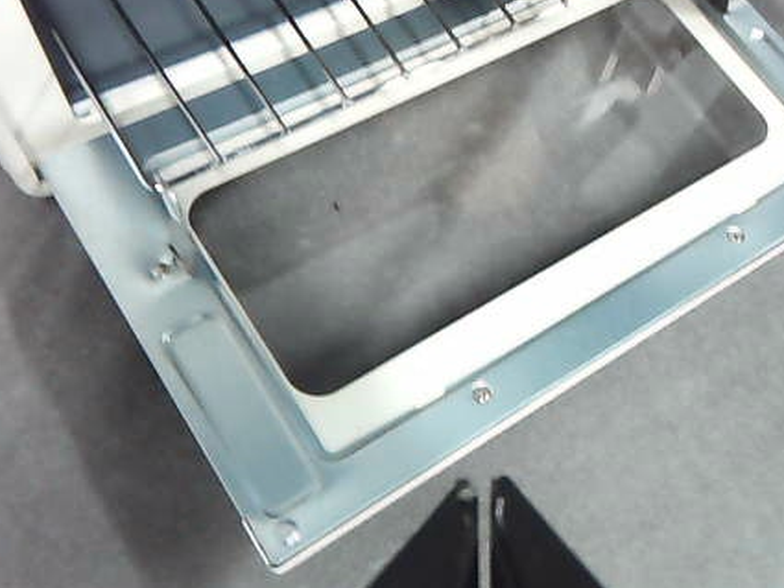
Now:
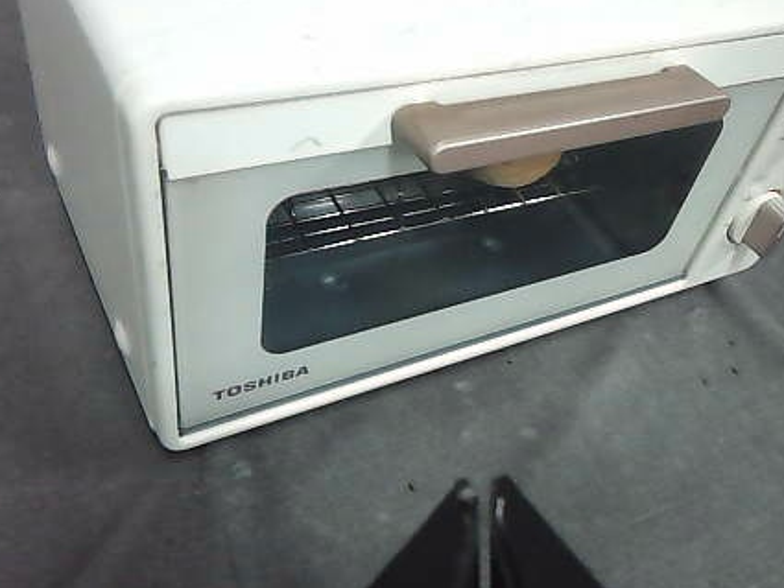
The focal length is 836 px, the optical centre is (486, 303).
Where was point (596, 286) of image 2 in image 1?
out of view
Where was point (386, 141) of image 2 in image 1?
out of view
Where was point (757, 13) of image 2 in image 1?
out of view
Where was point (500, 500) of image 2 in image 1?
on the gripper
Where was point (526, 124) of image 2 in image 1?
out of view
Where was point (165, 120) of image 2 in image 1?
out of view
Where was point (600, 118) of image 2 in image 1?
out of view
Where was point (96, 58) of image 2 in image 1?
out of view
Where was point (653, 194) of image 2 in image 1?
out of view
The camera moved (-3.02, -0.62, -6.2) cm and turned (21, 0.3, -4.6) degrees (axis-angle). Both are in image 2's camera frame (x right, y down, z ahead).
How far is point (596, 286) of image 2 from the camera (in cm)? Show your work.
Same point in image 1: out of view, so can't triangulate
Depth by eye ≈ 45.4 cm
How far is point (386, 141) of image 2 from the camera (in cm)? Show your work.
Same point in image 1: out of view, so can't triangulate
Depth by eye ≈ 27.9 cm
